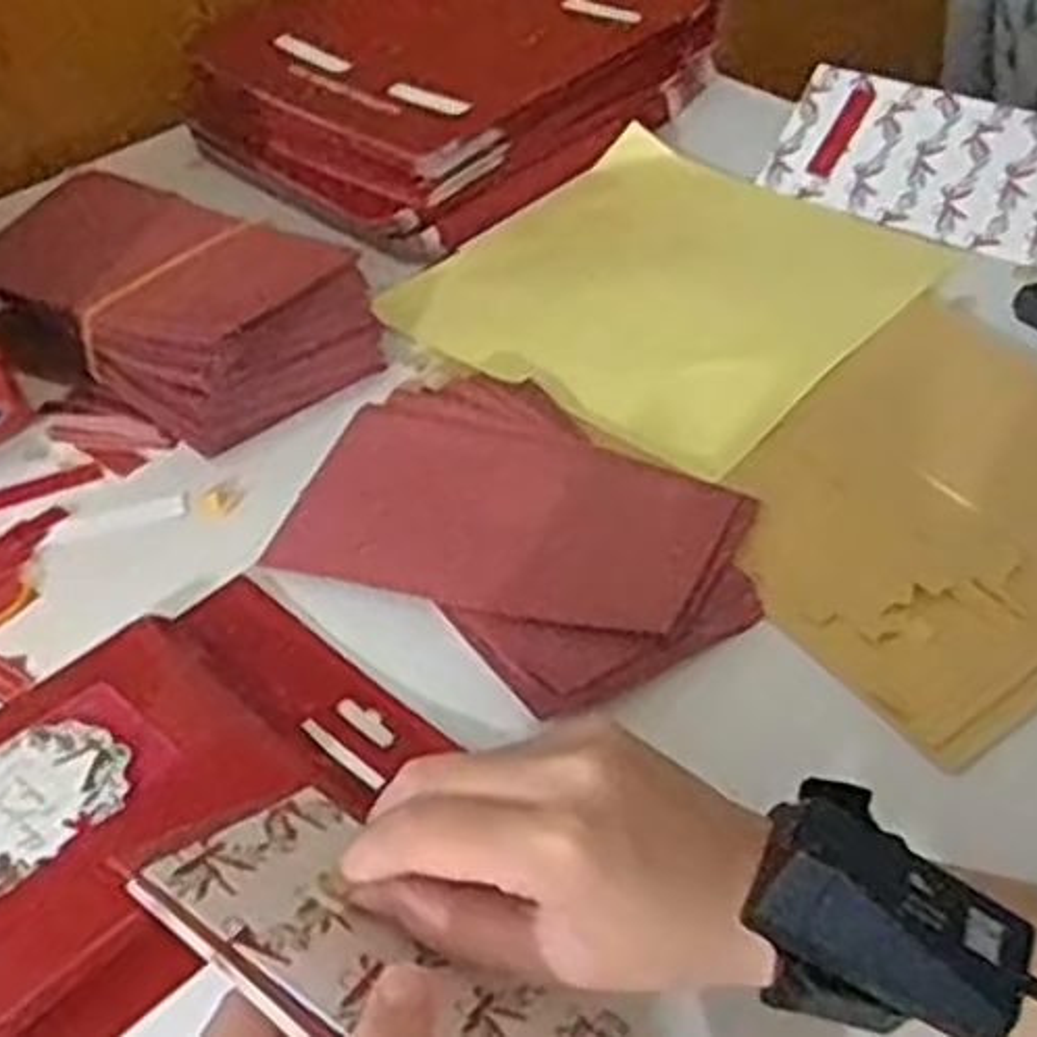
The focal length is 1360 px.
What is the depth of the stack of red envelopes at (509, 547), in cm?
55.7
